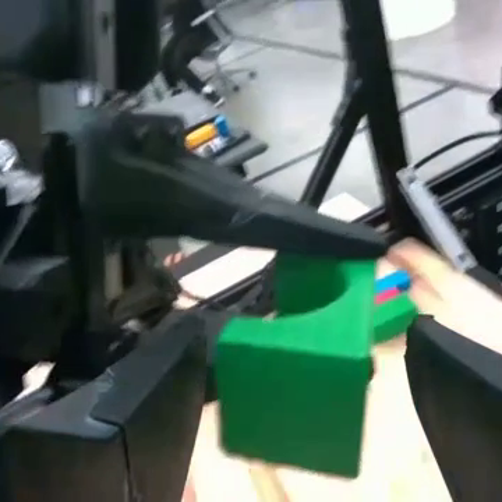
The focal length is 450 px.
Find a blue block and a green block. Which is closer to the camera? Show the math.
Blue block: pixel (396, 280), depth: about 56.6 cm
Green block: pixel (292, 357), depth: about 8.2 cm
Comparison: 8.2 < 56.6
Answer: green block
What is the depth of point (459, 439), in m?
0.08
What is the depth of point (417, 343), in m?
0.10
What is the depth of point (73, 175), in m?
0.12
